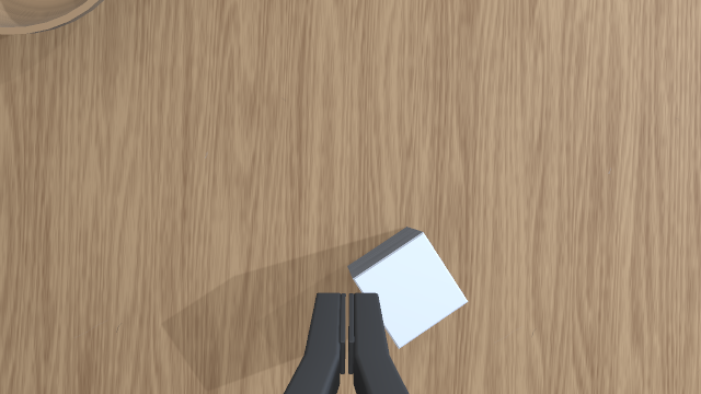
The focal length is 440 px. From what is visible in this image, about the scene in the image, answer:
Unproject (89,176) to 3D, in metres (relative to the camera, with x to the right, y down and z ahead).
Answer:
(-0.128, -0.010, 0.216)

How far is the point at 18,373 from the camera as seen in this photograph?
8.40 inches

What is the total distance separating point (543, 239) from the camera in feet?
0.763

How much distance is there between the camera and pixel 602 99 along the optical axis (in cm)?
23.5

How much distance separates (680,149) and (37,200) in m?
0.332

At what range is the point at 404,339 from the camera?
0.190 meters

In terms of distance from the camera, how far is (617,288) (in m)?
0.235

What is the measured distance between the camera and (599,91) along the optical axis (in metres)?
0.235

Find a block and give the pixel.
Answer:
(408, 285)

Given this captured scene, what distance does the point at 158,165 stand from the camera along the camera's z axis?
21.9cm

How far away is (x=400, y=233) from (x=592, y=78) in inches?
5.22

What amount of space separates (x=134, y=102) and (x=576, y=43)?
23.0 cm

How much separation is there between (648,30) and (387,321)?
209 millimetres

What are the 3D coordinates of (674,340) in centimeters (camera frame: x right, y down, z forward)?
(17.4, 7.7, 23.8)

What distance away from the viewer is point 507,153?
23.1 cm
